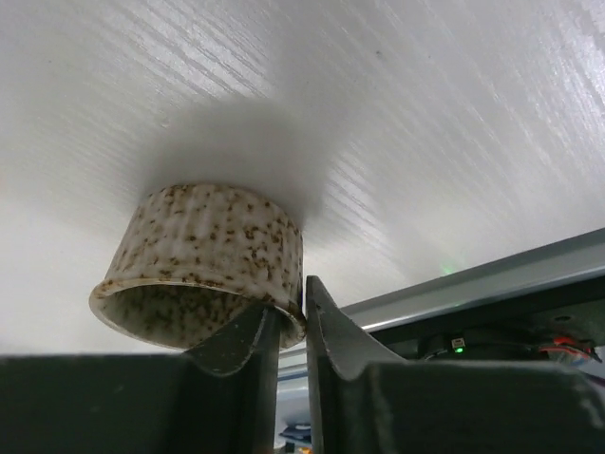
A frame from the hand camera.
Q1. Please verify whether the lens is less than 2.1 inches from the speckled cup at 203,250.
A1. nope

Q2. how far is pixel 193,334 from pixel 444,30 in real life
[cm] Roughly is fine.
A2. Around 14 centimeters, point to point.

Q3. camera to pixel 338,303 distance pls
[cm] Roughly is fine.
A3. Estimated at 20 centimeters.

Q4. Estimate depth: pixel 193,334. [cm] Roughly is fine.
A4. I'd say 15 centimeters.

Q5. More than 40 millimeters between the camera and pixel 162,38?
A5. yep

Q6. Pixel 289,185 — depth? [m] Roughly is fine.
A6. 0.12 meters.

